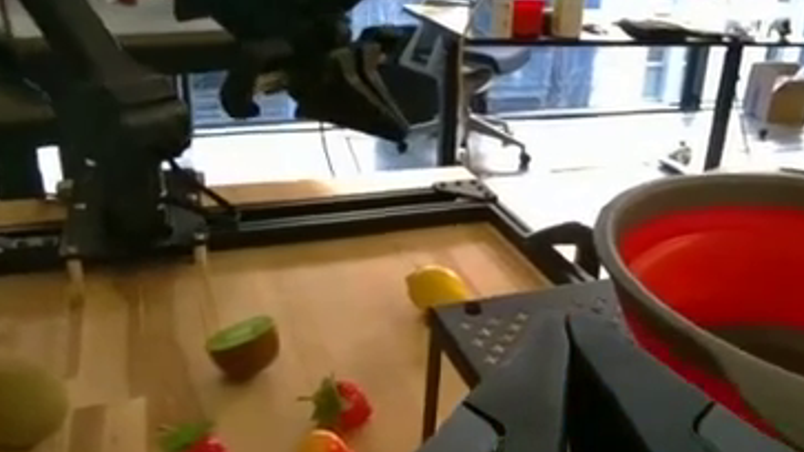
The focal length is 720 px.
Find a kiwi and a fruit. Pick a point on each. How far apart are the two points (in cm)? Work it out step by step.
Kiwi: pixel (242, 346), depth ≈ 51.0 cm
Fruit: pixel (7, 393), depth ≈ 43.5 cm
Offset across the image ≈ 11.8 cm
Depth offset = 51.0 − 43.5 = 7.5 cm
Total distance = √(offset across the image² + depth offset²) = √(11.8² + 7.5²) = 14.0 cm
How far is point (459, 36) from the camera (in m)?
2.503
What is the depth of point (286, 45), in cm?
49.9
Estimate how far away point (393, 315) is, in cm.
62.8
